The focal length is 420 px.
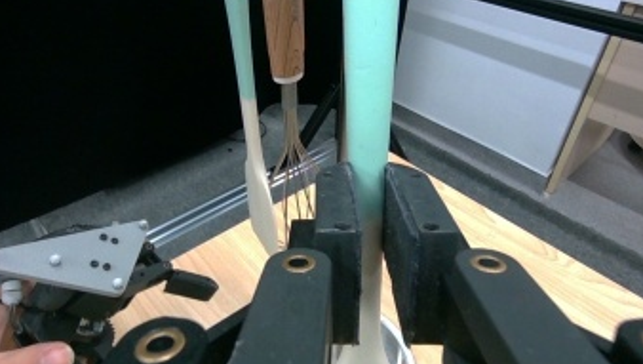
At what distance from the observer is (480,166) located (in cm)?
158.7

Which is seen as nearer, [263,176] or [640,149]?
[263,176]

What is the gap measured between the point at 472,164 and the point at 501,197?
0.194 m

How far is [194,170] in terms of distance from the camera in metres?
1.628

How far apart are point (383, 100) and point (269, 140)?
5.559ft

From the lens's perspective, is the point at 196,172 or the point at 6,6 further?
the point at 196,172

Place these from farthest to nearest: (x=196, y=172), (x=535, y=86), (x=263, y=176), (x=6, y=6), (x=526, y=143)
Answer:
1. (x=196, y=172)
2. (x=526, y=143)
3. (x=535, y=86)
4. (x=6, y=6)
5. (x=263, y=176)

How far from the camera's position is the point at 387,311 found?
1.407ft

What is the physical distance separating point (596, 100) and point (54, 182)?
5.457 ft

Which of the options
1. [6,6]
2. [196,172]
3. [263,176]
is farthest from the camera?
[196,172]

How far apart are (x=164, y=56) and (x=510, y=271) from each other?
4.528 feet

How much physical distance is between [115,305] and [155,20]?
1.120m

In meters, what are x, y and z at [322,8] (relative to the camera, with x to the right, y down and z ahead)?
(0.005, -0.651, 1.533)

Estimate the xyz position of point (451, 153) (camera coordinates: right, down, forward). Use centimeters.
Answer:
(52.8, -11.6, 165.5)

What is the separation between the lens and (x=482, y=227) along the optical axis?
0.522 meters

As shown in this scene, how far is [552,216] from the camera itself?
137.1 cm

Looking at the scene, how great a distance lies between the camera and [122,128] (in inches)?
51.82

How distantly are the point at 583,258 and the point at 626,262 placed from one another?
12.6 centimetres

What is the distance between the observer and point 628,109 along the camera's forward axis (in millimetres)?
1178

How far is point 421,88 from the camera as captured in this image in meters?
1.692

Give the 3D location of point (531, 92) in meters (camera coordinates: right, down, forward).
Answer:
(0.700, -0.298, 1.345)

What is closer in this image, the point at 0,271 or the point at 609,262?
the point at 0,271

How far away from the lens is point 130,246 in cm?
27.6
